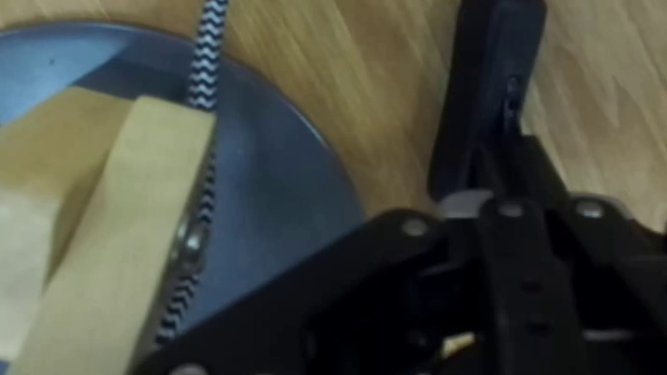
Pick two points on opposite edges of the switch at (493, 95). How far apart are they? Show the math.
Real size ≈ 1.9 cm
Edge pixels: (447, 84), (523, 102)
Apparent size = sqrt((523 - 447)^2 + (102 - 84)^2) = 78 px
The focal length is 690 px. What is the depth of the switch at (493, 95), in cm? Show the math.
Depth = focal length * real size / apparent size = 690 * 1.9 / 78 = 16.8 cm
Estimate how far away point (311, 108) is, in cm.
18.1
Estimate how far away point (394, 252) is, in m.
0.11
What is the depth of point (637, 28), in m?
0.18
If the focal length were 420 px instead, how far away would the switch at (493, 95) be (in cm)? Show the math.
Depth = focal length * real size / apparent size = 420 * 1.9 / 78 = 10.2 cm
